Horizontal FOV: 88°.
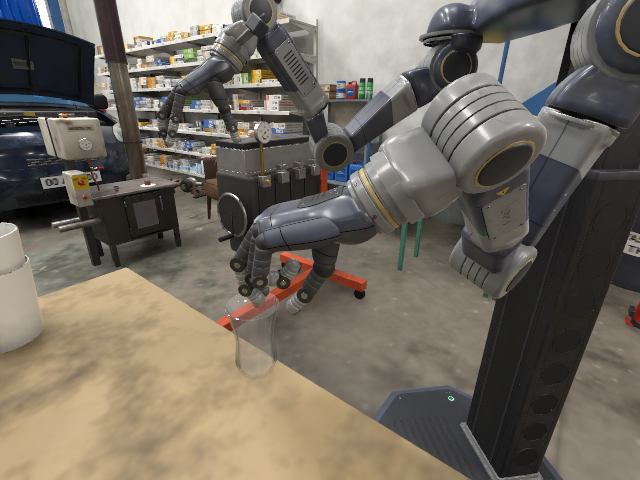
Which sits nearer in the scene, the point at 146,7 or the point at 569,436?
the point at 569,436

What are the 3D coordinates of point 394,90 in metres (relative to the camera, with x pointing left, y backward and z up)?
(-0.160, -0.710, 0.322)

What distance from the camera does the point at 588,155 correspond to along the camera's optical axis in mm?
364

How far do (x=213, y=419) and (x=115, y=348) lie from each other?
0.602 ft

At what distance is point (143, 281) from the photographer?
57.3 cm

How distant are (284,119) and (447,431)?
13.869ft

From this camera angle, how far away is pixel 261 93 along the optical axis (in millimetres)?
4584

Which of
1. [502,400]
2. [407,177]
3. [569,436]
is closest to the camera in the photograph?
[407,177]

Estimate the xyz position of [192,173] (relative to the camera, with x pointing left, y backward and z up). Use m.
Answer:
(2.020, -5.223, 1.054)

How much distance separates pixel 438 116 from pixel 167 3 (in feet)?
21.99

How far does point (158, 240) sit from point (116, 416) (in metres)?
2.94

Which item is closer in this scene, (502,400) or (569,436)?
(502,400)

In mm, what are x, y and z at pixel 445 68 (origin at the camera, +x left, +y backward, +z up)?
(-257, -674, 351)

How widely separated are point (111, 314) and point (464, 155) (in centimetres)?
50.7

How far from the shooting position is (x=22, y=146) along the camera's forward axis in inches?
113.51

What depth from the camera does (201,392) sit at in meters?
0.35

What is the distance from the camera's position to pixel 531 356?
704 millimetres

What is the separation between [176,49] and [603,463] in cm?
652.6

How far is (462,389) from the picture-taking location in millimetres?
1432

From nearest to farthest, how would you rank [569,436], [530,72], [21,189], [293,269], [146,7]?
[293,269] → [569,436] → [530,72] → [21,189] → [146,7]

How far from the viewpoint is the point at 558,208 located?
1.389 feet

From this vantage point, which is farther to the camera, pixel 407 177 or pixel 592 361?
pixel 592 361

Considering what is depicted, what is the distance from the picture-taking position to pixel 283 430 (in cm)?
31.2
